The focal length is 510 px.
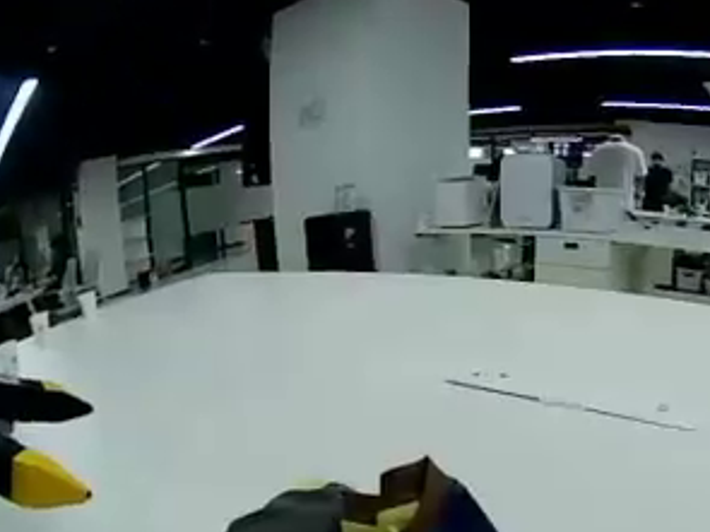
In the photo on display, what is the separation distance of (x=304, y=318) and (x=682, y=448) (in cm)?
77.3

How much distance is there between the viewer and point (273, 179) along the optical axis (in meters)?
3.44

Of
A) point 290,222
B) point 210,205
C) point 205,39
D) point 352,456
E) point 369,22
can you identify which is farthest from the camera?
point 210,205

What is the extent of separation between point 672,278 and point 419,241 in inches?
103.65

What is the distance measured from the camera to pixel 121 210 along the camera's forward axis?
19.149 ft

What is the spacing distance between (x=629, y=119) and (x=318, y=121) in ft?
14.59

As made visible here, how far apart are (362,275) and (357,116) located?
1769 mm

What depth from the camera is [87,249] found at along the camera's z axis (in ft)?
18.33

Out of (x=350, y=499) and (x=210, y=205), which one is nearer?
(x=350, y=499)

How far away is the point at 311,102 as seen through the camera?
319.0 centimetres

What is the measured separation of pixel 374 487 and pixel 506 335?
431mm

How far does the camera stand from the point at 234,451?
48.8 cm

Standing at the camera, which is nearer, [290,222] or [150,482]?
[150,482]

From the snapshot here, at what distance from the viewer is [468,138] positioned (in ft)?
11.43

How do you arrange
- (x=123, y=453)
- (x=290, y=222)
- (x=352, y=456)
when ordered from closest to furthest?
(x=352, y=456) → (x=123, y=453) → (x=290, y=222)

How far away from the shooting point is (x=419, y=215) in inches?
125.20

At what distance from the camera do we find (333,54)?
120.45 inches

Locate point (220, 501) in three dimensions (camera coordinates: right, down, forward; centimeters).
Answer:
(-12.7, 19.1, 39.8)

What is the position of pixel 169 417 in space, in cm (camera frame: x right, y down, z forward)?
(-24.7, 17.4, 60.8)

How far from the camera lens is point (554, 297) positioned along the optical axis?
3.242 feet

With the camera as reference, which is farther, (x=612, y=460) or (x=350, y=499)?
(x=612, y=460)

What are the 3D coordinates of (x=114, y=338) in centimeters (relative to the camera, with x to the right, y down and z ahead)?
(-60.8, 13.1, 116.5)

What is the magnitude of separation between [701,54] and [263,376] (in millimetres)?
4823
